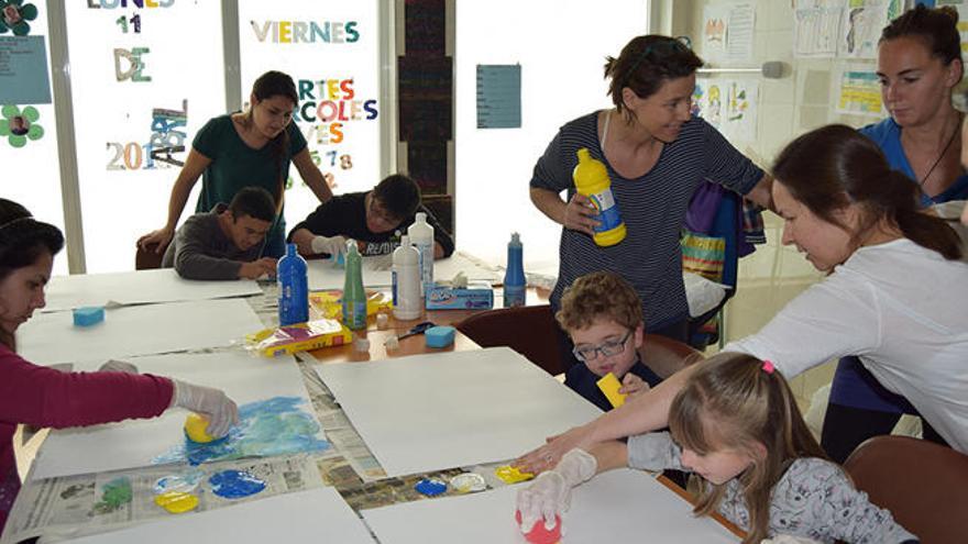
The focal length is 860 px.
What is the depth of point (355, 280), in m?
2.326
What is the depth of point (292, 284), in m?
2.266
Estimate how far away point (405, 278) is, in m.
2.416
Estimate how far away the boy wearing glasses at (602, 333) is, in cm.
196.0
